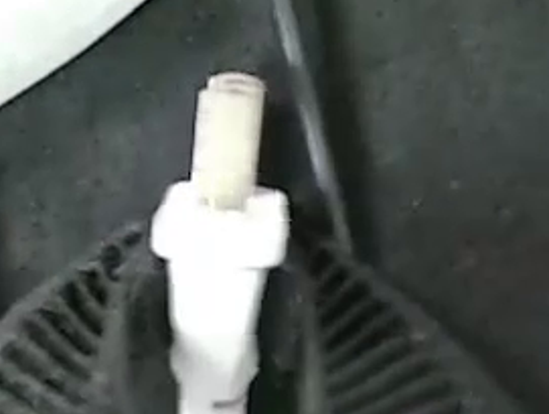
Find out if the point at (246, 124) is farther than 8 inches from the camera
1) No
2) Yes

1

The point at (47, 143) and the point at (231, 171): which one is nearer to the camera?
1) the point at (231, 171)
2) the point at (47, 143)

1

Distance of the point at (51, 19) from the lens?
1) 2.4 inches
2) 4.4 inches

2

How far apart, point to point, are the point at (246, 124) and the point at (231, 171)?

0.2 inches.

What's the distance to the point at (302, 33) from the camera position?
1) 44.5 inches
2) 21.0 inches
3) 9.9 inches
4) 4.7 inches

4

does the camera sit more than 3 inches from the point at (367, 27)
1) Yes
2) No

1

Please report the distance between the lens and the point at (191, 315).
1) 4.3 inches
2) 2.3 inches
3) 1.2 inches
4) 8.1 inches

1

